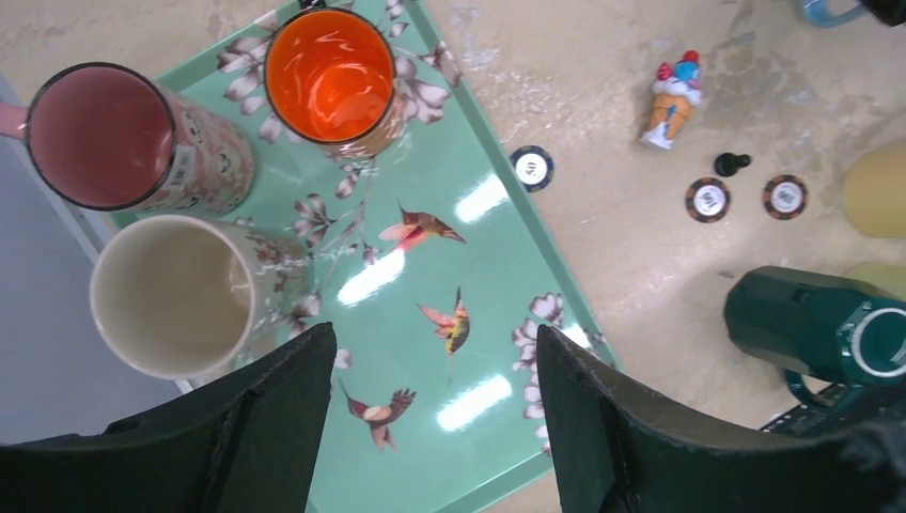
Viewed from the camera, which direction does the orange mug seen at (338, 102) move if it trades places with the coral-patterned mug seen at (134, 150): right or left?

left

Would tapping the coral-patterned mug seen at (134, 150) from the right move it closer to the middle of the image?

no

